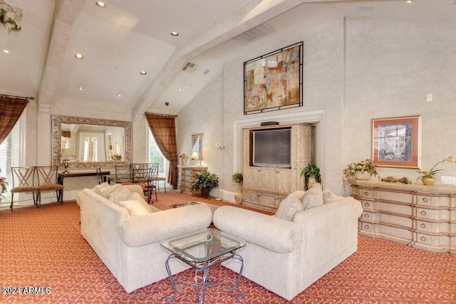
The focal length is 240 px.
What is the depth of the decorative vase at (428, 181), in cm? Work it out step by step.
Endpoints: (421, 180), (435, 182)
True span ≈ 20.7 cm
Apparent span = √((435 - 421)² + (182 - 180)²) = 14 px
Depth = focal length × true span / apparent span = 240 × 20.7 / 14 = 354.9 cm
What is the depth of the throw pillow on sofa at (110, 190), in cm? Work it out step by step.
Endpoints: (103, 196), (119, 183)
True span ≈ 28.3 cm
Apparent span = √((119 - 103)² + (196 - 183)²) = 21 px
Depth = focal length × true span / apparent span = 240 × 28.3 / 21 = 323.4 cm
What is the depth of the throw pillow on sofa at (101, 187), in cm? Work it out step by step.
Endpoints: (94, 192), (107, 181)
True span ≈ 24.1 cm
Apparent span = √((107 - 94)² + (192 - 181)²) = 17 px
Depth = focal length × true span / apparent span = 240 × 24.1 / 17 = 340.2 cm
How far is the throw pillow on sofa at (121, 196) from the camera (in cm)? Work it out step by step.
Endpoints: (110, 200), (130, 190)
True span ≈ 27.4 cm
Apparent span = √((130 - 110)² + (200 - 190)²) = 22 px
Depth = focal length × true span / apparent span = 240 × 27.4 / 22 = 298.9 cm
